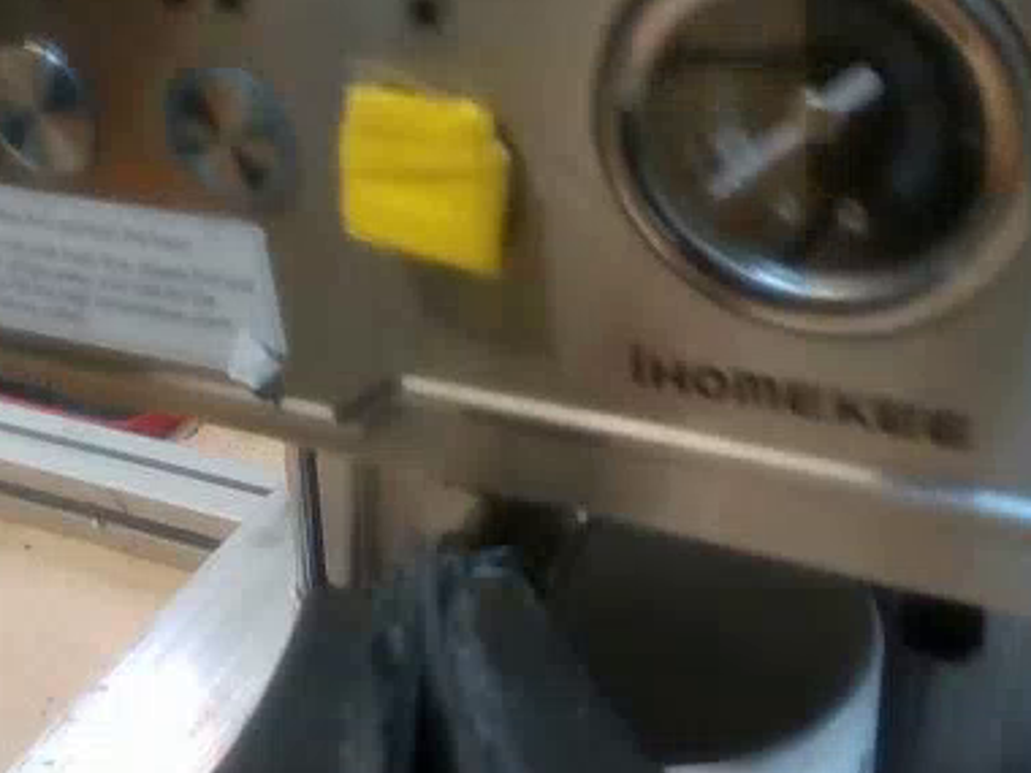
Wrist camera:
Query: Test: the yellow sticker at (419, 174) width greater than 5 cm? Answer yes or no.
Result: no
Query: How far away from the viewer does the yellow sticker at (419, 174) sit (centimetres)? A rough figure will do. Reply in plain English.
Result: The z-distance from the camera to the yellow sticker at (419, 174) is 19 cm.
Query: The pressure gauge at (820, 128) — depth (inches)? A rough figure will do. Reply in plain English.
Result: From the viewpoint of this photo, the pressure gauge at (820, 128) is 7 in away.
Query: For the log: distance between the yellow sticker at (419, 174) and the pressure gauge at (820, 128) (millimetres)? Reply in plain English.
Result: As the crow flies, the yellow sticker at (419, 174) to the pressure gauge at (820, 128) is 46 mm.
